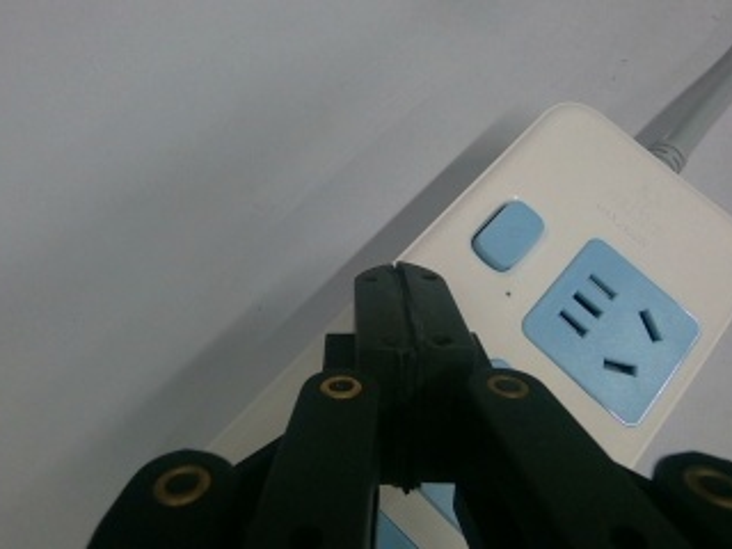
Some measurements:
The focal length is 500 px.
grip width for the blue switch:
1.2 cm
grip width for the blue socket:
3.4 cm
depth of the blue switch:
12.2 cm
